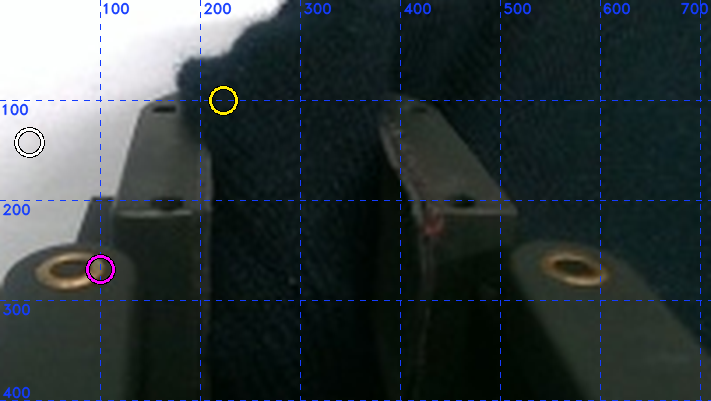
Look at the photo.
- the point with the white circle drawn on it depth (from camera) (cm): 10.6
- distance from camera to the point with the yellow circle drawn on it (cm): 9.2
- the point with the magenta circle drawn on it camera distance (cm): 7.1
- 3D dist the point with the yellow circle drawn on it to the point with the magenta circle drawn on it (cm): 2.9
